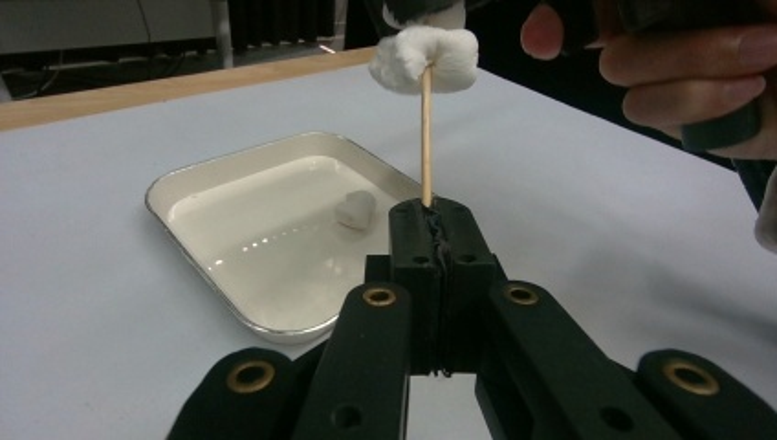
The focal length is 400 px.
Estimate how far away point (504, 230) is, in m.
0.285
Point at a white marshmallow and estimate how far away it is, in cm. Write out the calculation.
Location: (354, 209)
Edge pixels: (336, 209), (374, 209)
Size in the image = 374 - 336 = 38 px
True size ≈ 2.6 cm
Distance = focal length × true size / size in the image = 400 × 2.6 / 38 = 27.4 cm
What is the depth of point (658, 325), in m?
0.236
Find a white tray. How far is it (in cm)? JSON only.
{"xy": [244, 206], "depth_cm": 25.8}
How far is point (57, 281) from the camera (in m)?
0.195
